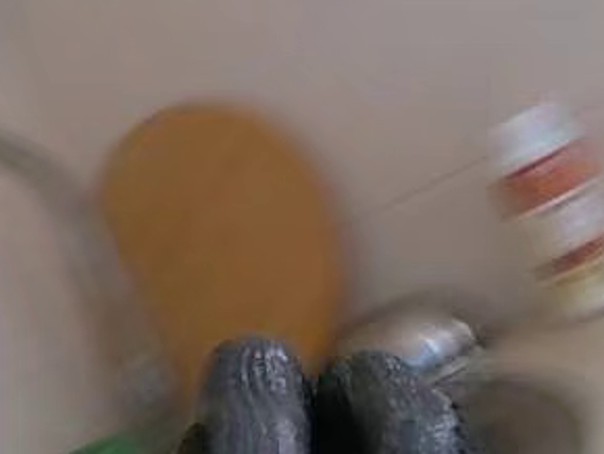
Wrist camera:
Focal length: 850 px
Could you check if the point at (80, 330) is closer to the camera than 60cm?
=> no
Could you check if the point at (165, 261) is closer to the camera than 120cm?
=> yes
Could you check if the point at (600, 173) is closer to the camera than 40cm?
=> no
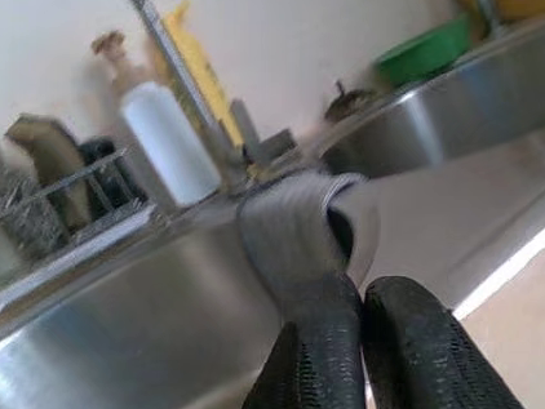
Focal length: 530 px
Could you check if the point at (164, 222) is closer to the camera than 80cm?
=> yes
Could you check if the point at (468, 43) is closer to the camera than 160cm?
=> yes
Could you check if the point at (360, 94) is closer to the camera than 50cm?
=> no
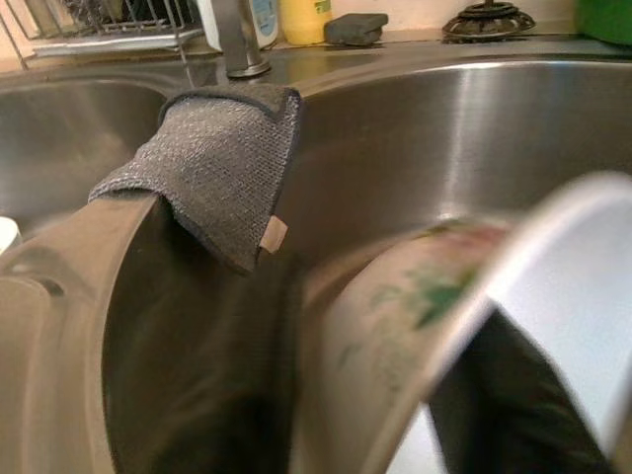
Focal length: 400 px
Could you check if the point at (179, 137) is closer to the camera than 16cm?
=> no
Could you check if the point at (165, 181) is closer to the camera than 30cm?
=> yes
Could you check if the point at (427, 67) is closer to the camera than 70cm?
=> yes
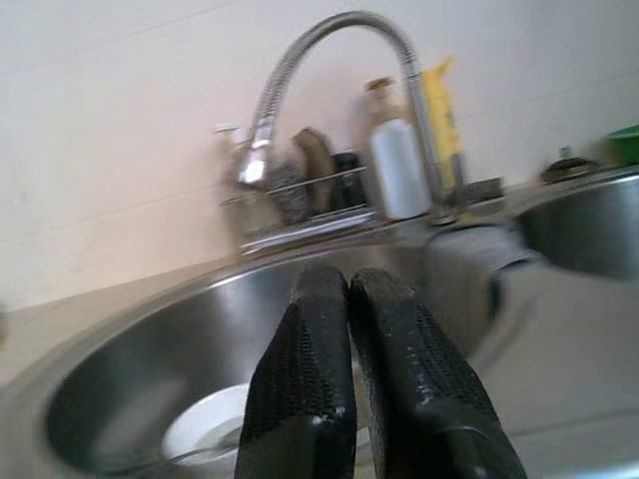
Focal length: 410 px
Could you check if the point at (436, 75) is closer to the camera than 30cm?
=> no
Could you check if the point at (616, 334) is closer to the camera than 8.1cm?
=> no
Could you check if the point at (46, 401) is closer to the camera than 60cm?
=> yes
